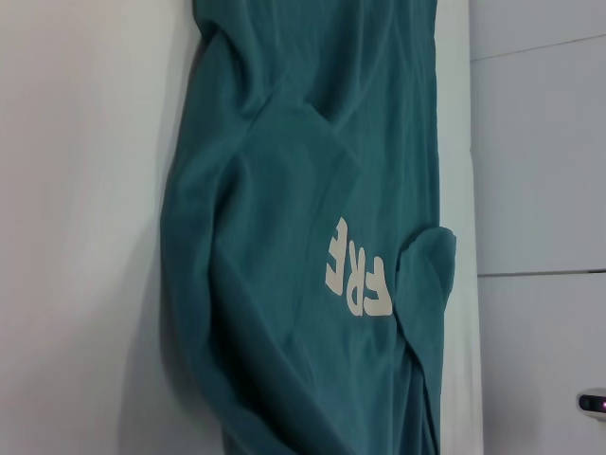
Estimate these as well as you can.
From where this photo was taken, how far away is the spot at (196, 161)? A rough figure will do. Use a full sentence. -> Seen from the camera, the spot at (196, 161) lies at a depth of 22 cm.
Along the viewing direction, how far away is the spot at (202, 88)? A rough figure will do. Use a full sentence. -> The spot at (202, 88) lies at roughly 23 cm from the camera.
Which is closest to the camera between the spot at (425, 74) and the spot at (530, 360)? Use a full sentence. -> In this photo, of the spot at (425, 74) and the spot at (530, 360), the one closer to the camera is the spot at (425, 74).
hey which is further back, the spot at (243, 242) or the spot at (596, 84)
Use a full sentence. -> Comparing the spot at (243, 242) with the spot at (596, 84), the object at greater depth is the spot at (596, 84).
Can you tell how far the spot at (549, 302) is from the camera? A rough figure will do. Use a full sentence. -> The estimated depth of the spot at (549, 302) from the camera is 89 cm.
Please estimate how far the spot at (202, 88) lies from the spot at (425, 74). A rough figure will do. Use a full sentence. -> The distance separating the spot at (202, 88) and the spot at (425, 74) is roughly 45 cm.
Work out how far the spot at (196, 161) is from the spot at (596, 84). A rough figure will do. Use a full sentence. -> Going straight from the spot at (196, 161) to the spot at (596, 84) covers 90 cm.
